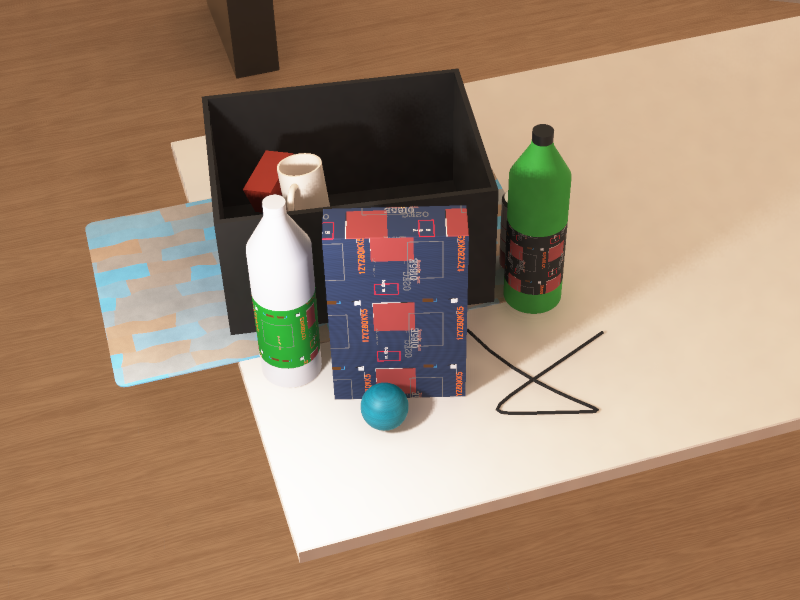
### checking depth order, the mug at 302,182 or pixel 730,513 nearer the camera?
the mug at 302,182

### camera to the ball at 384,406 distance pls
187cm

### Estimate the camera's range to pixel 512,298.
207cm

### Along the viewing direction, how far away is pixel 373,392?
188cm

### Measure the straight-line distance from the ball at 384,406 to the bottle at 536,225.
34cm

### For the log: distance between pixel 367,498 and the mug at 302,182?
47cm

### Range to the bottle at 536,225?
195cm

